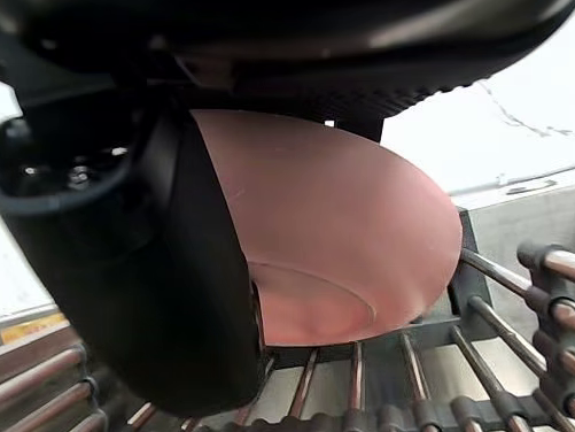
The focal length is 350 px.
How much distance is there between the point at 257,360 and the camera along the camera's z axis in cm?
8.7

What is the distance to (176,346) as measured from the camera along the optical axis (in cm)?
6.5

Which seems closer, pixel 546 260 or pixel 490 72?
pixel 490 72

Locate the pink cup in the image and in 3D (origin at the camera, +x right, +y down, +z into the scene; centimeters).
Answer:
(346, 225), at (1.6, 0.3, 9.4)

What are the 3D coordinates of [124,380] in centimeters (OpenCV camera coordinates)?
(-3.3, 3.3, 6.8)

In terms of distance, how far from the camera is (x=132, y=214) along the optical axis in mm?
50

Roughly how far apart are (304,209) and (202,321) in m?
0.039

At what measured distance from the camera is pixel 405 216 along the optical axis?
10.0 cm

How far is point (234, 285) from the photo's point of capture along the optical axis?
0.236ft

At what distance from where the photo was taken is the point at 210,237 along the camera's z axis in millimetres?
63

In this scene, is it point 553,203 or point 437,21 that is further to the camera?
point 553,203

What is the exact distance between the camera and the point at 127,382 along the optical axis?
68 millimetres

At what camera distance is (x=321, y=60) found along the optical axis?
0.178 feet

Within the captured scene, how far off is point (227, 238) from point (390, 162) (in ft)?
0.162

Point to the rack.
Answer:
(366, 419)

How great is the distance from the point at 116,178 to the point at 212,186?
0.021 metres

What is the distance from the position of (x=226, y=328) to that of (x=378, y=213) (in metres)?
0.051

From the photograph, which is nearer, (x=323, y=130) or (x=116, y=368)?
(x=116, y=368)

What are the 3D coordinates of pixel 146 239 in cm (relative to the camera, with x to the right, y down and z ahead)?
(-2.2, 0.4, 5.3)
